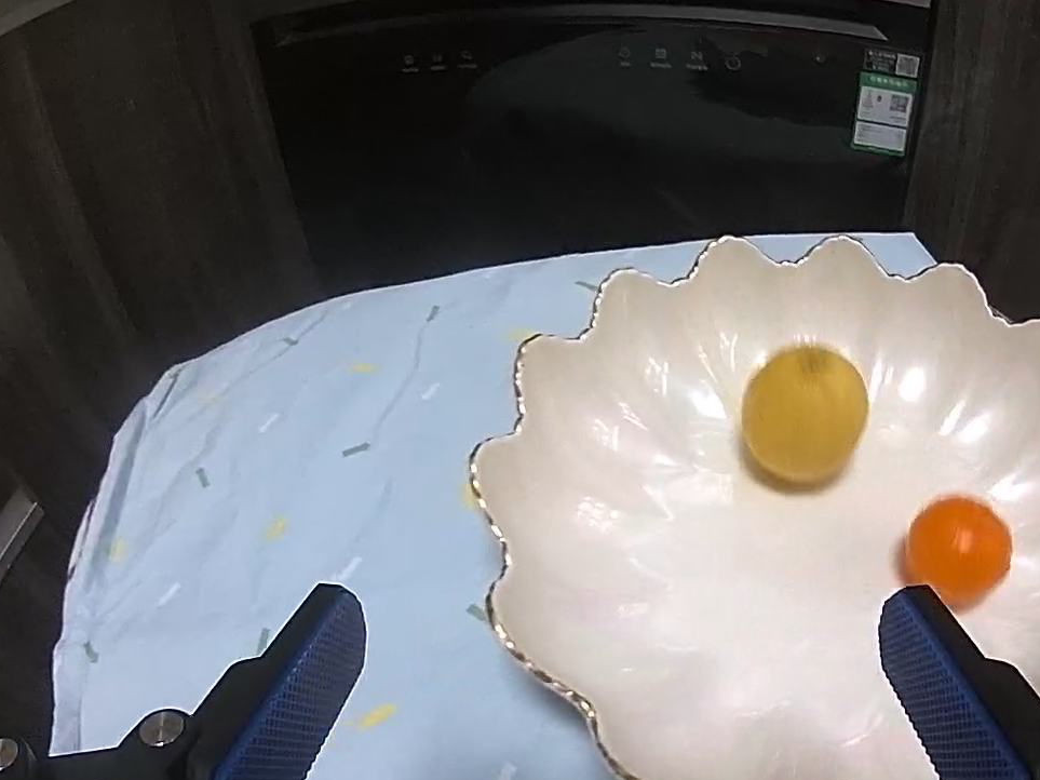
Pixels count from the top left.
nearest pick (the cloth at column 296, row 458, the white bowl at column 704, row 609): white bowl
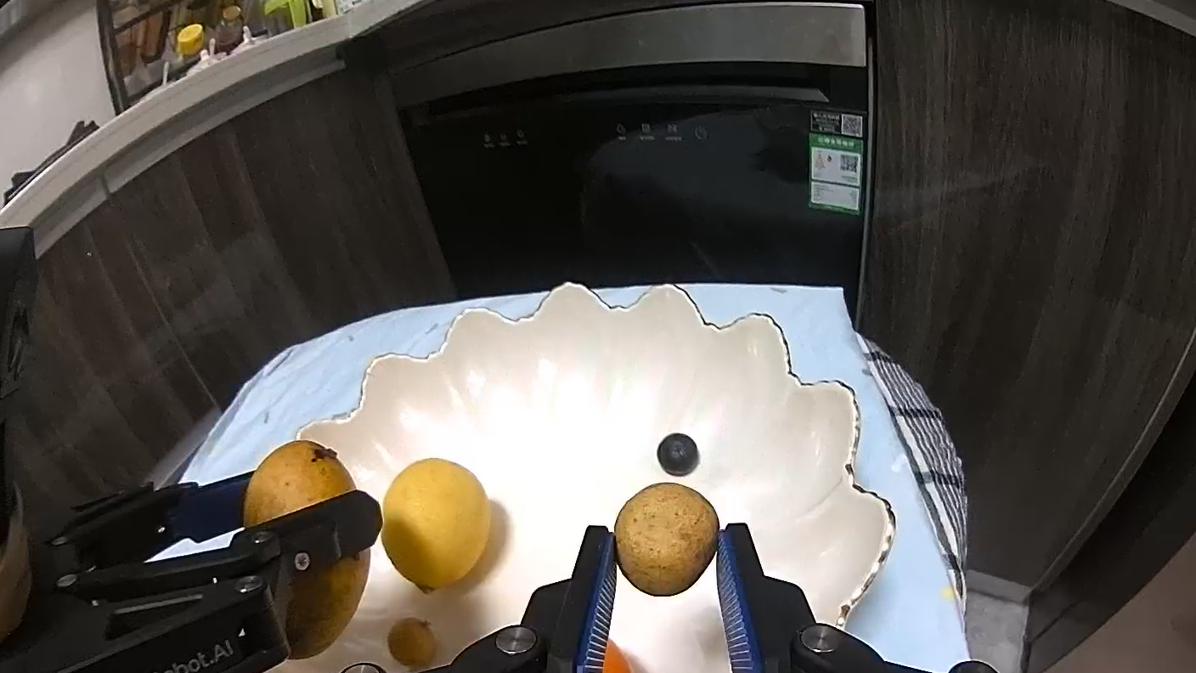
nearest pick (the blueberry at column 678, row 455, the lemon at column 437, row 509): lemon
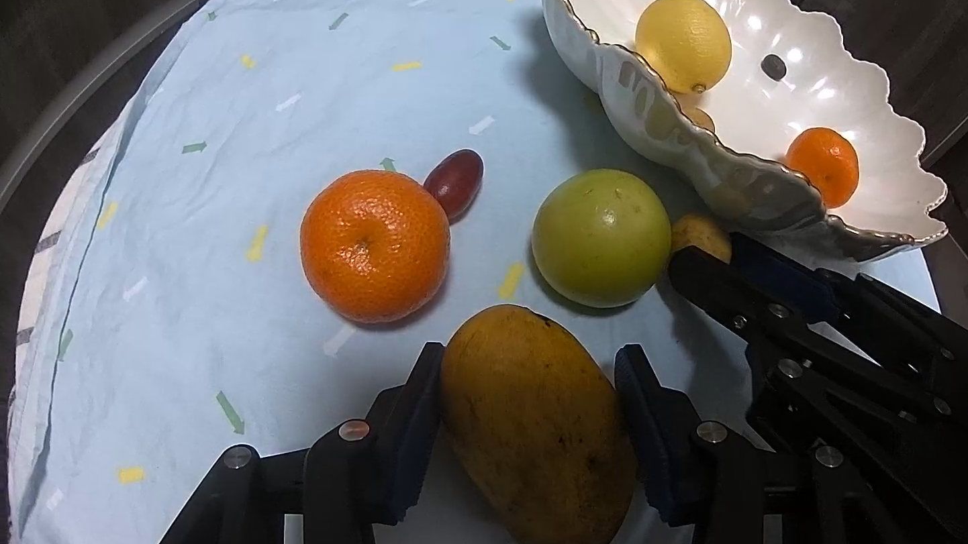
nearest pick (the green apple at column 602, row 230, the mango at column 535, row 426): mango
